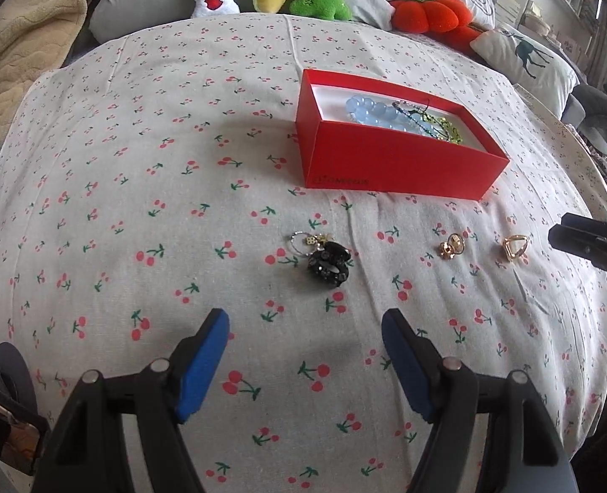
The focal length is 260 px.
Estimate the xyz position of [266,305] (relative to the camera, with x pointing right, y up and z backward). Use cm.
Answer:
(-2.0, -3.1, -13.4)

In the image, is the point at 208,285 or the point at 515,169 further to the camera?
the point at 515,169

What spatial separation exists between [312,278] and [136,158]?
171mm

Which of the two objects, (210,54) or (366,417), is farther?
(210,54)

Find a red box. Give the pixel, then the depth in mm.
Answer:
[395,168], 171 mm

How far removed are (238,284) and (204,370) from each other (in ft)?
0.21

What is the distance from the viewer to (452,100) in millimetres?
339

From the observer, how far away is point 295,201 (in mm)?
171

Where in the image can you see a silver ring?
(300, 241)

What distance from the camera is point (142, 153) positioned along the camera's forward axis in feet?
0.58

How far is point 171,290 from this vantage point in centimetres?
12.9

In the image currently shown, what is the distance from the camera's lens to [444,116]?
0.21 meters

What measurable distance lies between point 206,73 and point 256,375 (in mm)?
325

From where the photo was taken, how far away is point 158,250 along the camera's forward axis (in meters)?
0.14

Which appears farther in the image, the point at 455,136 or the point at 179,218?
the point at 455,136

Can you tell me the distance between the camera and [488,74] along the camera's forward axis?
1.316ft

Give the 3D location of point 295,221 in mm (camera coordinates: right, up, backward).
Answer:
(-5, 16, -163)

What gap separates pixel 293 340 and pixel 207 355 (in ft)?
0.17

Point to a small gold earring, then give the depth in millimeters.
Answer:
[452,246], 174 millimeters

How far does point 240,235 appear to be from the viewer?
0.499 ft
